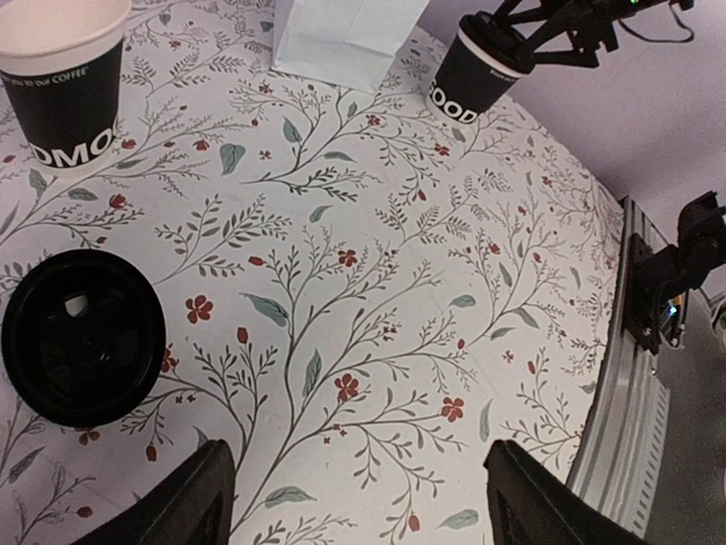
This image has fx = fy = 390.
pixel <524, 317> distance from the loose flat black lid at <82, 337>:
12.4 inches
lens-to-loose flat black lid at <82, 337> distance:
6.5 inches
pixel <579, 30> distance from lens:
10.0 inches
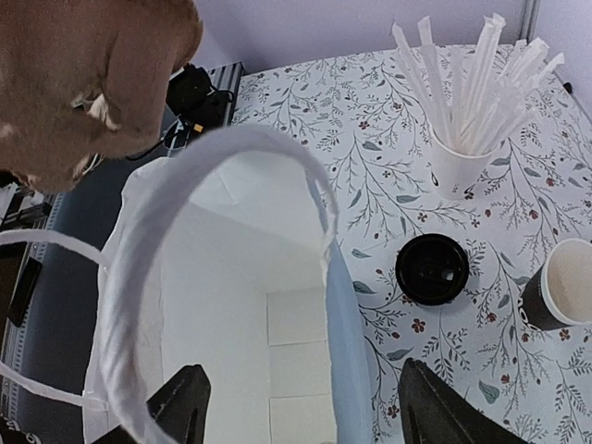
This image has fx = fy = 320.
pixel <232, 37> distance from pixel <437, 391>:
30.0 inches
lens-to-flat black lid at <432, 268> distance:
14.2 inches
pixel <415, 283> distance from lens:
13.9 inches
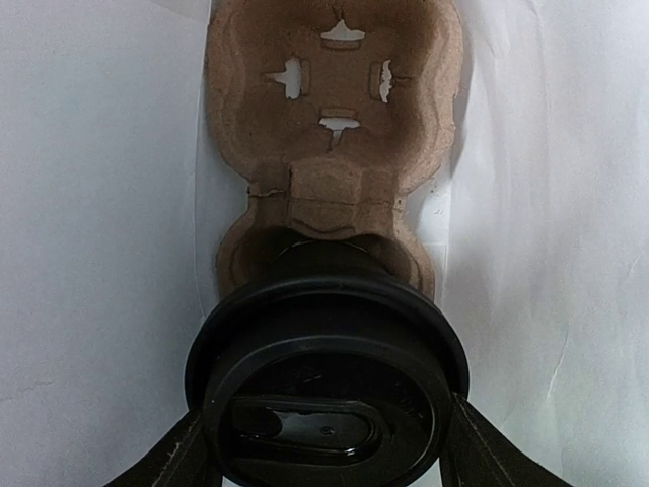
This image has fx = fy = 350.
pixel <382, 424> distance from the black lid at <325, 334>:
1.2 inches
lens-to-black lid at <325, 334> distance:
3.0 inches
pixel <528, 373> distance from lens:
7.7 inches
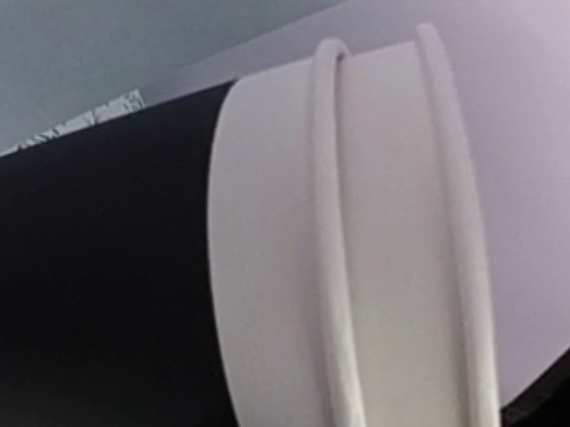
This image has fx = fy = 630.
pixel <189, 117> distance from pixel <343, 67>:
1.0 inches
lens-to-pixel <189, 117> distance:
3.9 inches
pixel <343, 67> distance from lens:
3.6 inches
